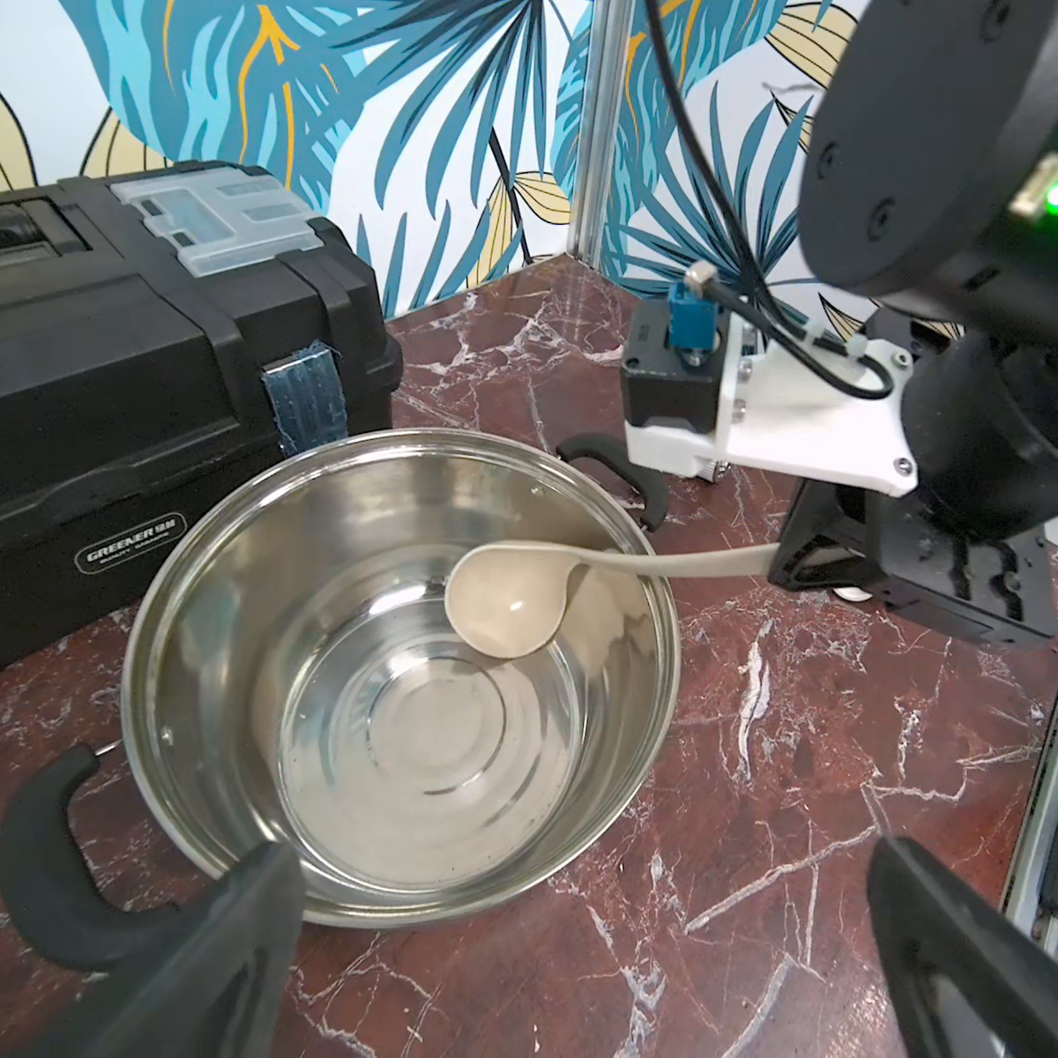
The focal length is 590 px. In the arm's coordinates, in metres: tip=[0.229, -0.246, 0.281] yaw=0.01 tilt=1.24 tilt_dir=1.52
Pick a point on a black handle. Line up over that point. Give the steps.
Black handle: pixel (70, 923)
Where the gripper would land: (492, 1047)
Gap right in the picture ≈ -0.147 m
Gap up in the picture ≈ 0.018 m
Picture right, in the arm's axes = (cos(yaw), sin(yaw)) = (cos(0.01), sin(0.01)) = (1.000, 0.010)
Picture up, in the arm's axes = (-sin(yaw), cos(yaw)) = (-0.010, 1.000)
Move = gap right × picture right + gap up × picture up = -0.147 × (1.000, 0.010) + 0.018 × (-0.010, 1.000) = (-0.147, 0.017) m
New position = tip + move = (0.229, -0.246) + (-0.147, 0.017) = (0.082, -0.229) m
Length of the move = √((-0.147)² + 0.017²) = 0.148 m
Lined up to begin with (within 0.02 m)? 0.148 ≥ 0.02, so no
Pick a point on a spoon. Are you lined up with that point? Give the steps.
Spoon: pixel (505, 592)
Where the gripper would land: (492, 1047)
Gap right in the picture ≈ -0.016 m (measured in the arm's xy plane; from this camera angle, the point appears right of the landing spot)
Gap up in the picture ≈ 0.225 m
Picture right, in the arm's axes = (cos(yaw), sin(yaw)) = (cos(0.01), sin(0.01)) = (1.000, 0.010)
Picture up, in the arm's axes = (-sin(yaw), cos(yaw)) = (-0.010, 1.000)
Move = gap right × picture right + gap up × picture up = -0.016 × (1.000, 0.010) + 0.225 × (-0.010, 1.000) = (-0.018, 0.225) m
New position = tip + move = (0.229, -0.246) + (-0.018, 0.225) = (0.211, -0.021) m
Length of the move = √((-0.018)² + 0.225²) = 0.226 m
Lined up (within 0.02 m)? 0.226 ≥ 0.02, so no
